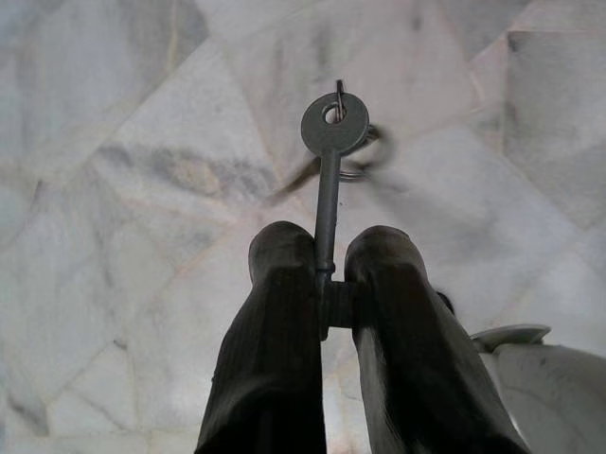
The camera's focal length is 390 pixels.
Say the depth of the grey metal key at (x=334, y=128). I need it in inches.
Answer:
3.9 in
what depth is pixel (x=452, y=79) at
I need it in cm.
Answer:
66.2 cm
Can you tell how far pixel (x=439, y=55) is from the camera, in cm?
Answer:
67.0 cm
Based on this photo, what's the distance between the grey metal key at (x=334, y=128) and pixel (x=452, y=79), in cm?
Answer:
65.5 cm
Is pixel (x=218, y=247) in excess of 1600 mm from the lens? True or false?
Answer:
False
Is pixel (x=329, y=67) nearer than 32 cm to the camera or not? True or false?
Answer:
False
